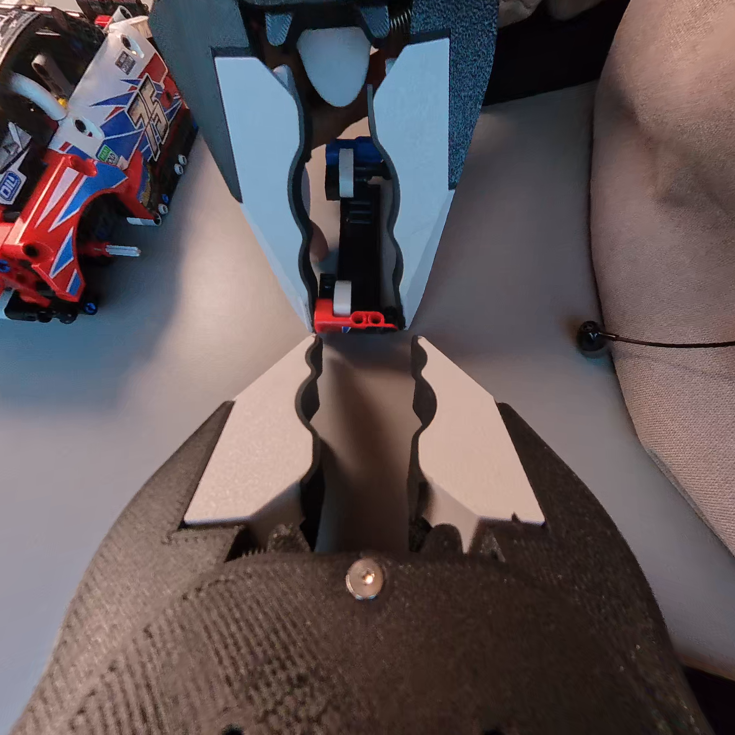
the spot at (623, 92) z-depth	16 cm
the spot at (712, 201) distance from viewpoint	13 cm
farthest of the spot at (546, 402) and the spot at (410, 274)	the spot at (546, 402)
